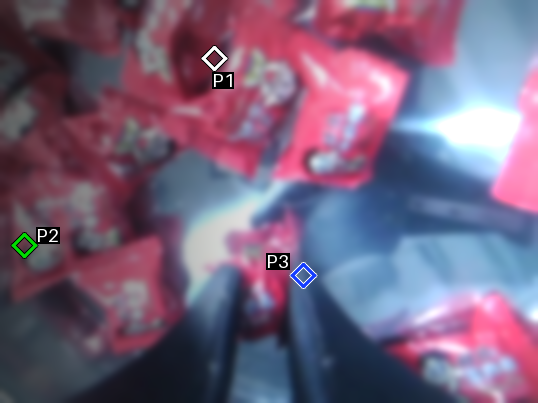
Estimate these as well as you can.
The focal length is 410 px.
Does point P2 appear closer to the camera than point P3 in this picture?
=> no
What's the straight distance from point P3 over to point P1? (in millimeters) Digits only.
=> 61
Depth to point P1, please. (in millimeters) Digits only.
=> 109
